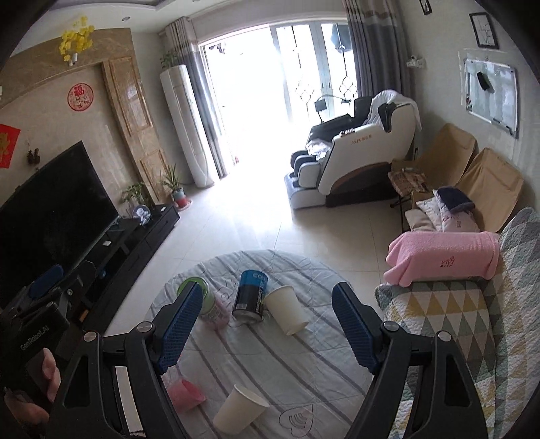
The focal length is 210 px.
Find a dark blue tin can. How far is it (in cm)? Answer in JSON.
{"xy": [251, 297], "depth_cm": 42.7}
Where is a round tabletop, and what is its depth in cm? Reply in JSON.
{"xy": [303, 365], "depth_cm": 34.2}
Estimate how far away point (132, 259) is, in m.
1.57
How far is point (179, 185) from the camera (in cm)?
268.0
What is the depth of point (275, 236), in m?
1.75
